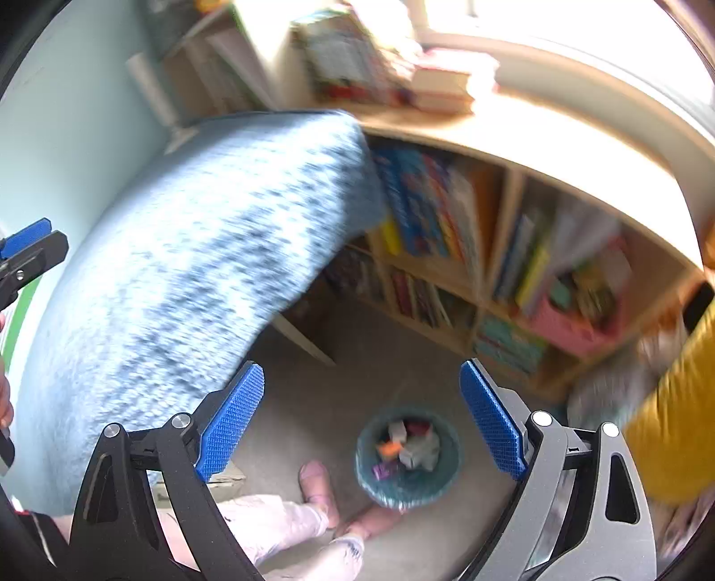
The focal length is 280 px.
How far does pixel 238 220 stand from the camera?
0.287 meters

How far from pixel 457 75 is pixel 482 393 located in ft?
1.256

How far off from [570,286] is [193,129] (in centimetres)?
104.3

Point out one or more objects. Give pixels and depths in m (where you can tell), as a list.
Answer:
- blue-and-white knitted cover [188, 277]: 0.262 m
- floor [340, 402]: 0.884 m
- pink basket [568, 322]: 0.382 m
- bin [407, 461]: 0.620 m
- wooden bookshelf [502, 248]: 0.392 m
- yellow cushion [679, 402]

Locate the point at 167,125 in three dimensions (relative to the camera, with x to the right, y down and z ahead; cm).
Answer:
(-61.7, -52.6, 58.8)

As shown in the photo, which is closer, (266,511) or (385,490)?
(266,511)

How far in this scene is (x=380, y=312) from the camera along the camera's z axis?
103.6cm

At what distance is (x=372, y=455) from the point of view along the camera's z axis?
62.0 cm

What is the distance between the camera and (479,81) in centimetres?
28.4

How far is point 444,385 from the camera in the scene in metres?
0.839

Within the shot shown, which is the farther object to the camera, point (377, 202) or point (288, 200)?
point (377, 202)

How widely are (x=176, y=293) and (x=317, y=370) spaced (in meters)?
0.765

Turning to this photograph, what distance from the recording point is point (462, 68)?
265mm

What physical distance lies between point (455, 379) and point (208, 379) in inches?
29.71

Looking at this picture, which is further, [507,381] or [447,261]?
[507,381]

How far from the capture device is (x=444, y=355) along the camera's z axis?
89.5 centimetres

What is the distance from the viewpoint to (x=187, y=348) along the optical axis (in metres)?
0.287

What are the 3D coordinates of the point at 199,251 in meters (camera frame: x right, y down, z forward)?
(-0.178, -0.043, 0.263)
